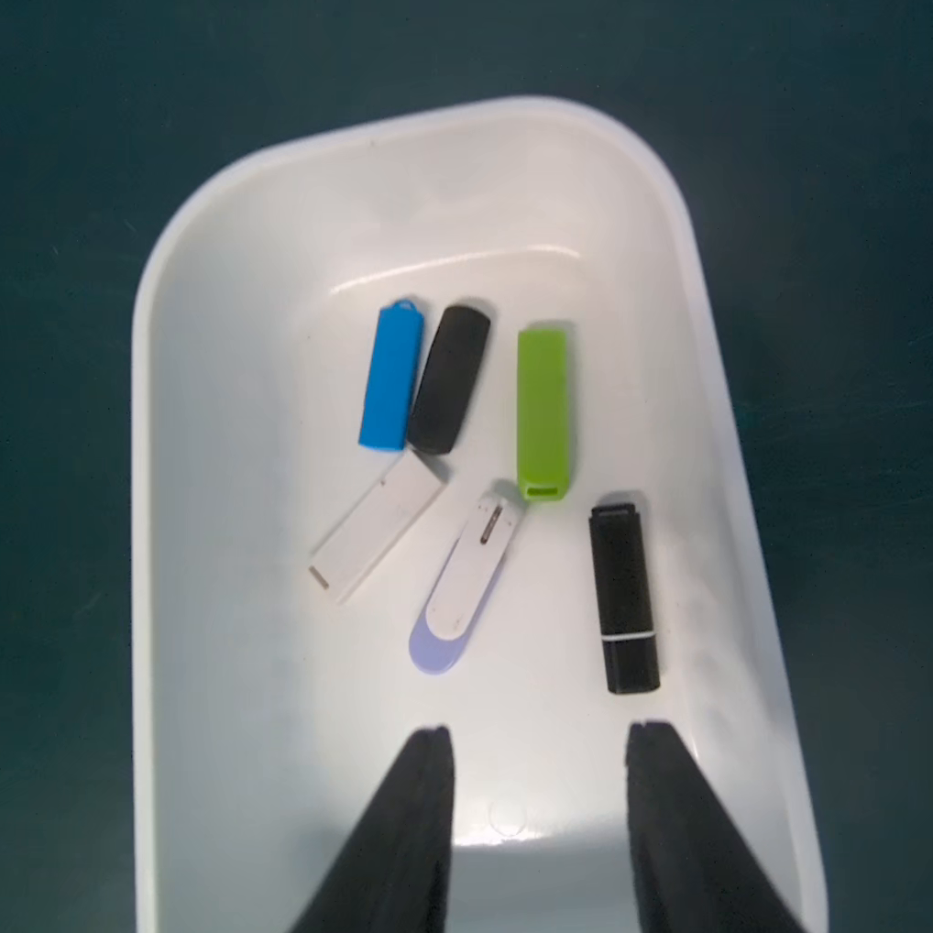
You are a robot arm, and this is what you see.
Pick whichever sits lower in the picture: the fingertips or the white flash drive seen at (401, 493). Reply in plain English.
The fingertips are lower in the picture.
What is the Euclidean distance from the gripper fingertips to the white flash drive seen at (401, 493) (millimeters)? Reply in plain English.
145 mm.
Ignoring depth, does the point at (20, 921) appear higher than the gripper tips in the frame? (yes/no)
No.
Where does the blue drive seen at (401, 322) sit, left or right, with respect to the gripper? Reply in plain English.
Going by the photo, left.
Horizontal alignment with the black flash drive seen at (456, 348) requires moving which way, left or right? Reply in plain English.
Left, that's it.
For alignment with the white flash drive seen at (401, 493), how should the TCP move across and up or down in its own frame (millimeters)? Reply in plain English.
Go 47 mm left and 35 mm down.
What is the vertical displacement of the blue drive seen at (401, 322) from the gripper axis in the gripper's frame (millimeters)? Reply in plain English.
16 mm up in the wrist view.
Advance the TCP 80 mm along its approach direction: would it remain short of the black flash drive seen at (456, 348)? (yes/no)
Yes
